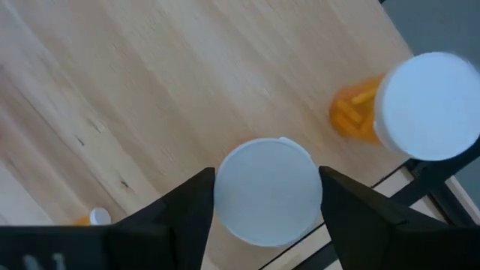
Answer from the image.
The white cap located at (267,192) — how wide is it in reality? Roughly is fine.
4 cm.
please estimate depth for the white cap located at (267,192)
Roughly is fine.
9 cm.
